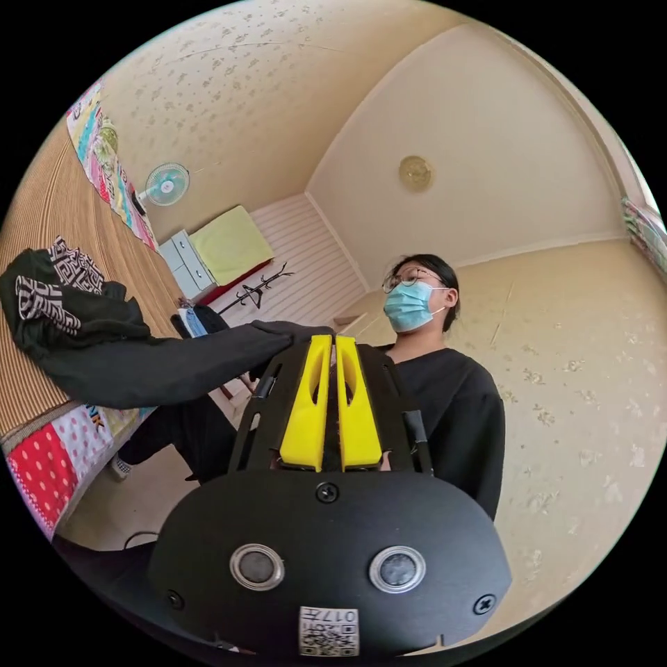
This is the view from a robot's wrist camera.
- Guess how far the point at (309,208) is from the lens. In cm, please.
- 370.0 cm.
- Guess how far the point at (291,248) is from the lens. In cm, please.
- 356.4 cm.
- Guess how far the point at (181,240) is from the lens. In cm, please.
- 220.2 cm.
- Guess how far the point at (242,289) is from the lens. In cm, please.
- 315.6 cm.
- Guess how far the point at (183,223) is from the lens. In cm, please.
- 209.3 cm.
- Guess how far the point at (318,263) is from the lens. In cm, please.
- 379.7 cm.
